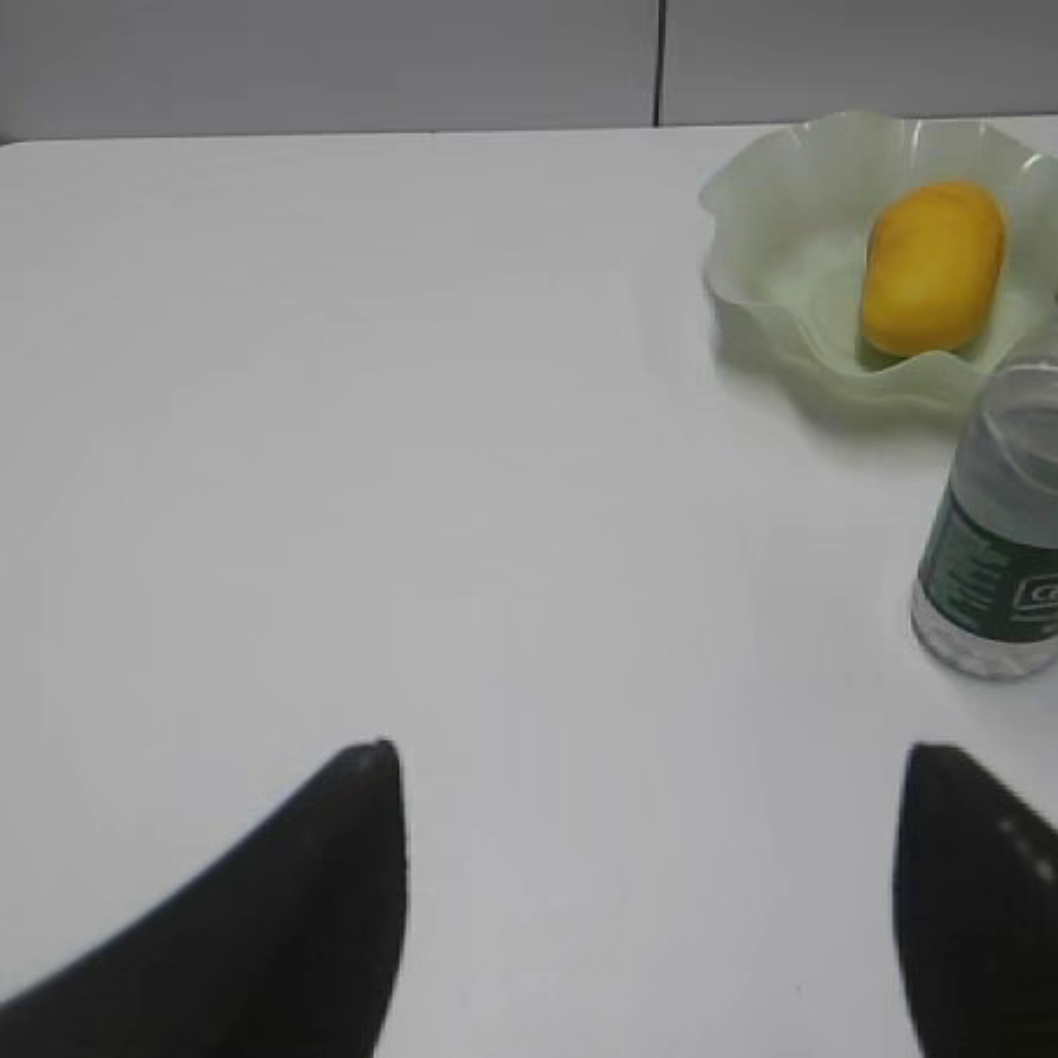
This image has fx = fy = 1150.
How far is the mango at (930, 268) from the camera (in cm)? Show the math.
Actual size ≈ 6.0 cm
Endpoints: (868, 262), (998, 275)
Apparent size = √((998 - 868)² + (275 - 262)²) = 131 px
Distance from the camera = focal length × actual size / apparent size = 1150 × 6.0 / 131 = 52.7 cm
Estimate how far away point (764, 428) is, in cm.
52.0
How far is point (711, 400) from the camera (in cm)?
53.1
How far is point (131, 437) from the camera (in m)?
0.51
